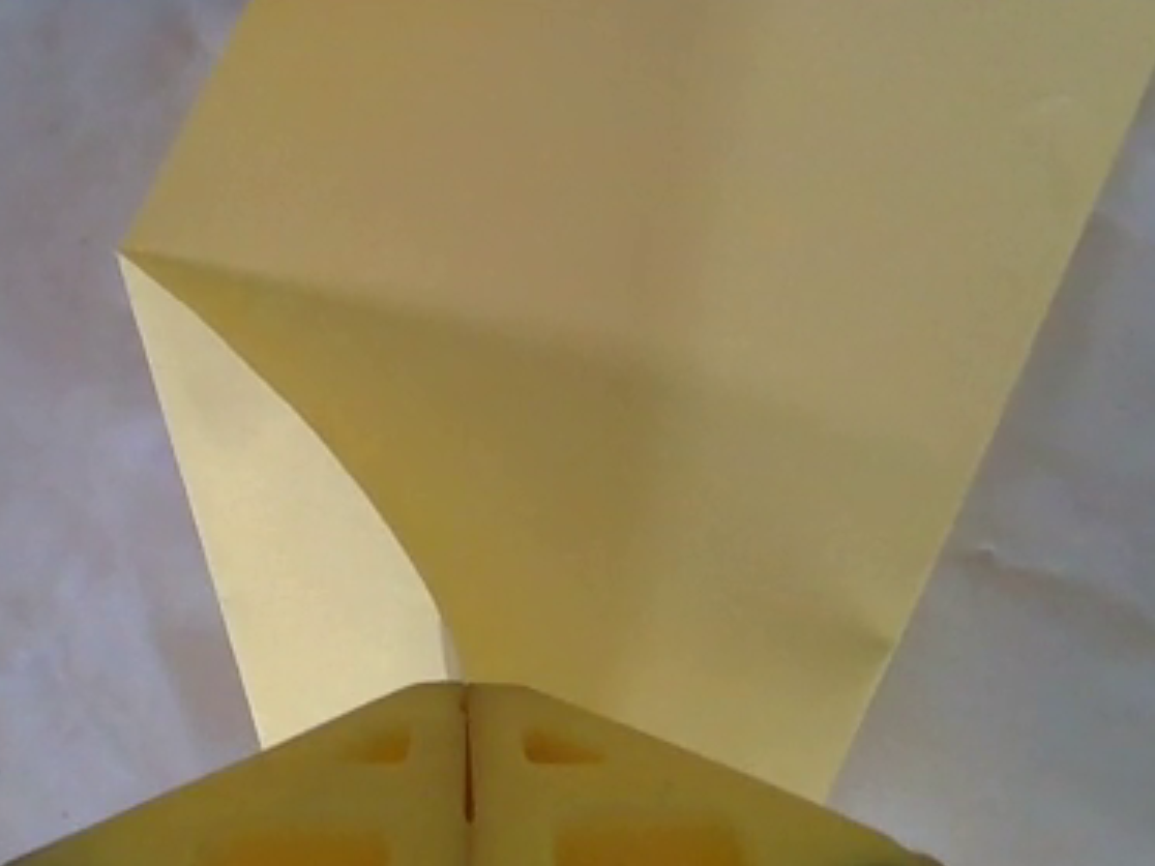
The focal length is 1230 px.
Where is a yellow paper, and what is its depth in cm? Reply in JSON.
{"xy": [628, 206], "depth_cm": 14.9}
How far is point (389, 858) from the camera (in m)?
0.067
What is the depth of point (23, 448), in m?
0.203
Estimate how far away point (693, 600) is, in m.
0.142
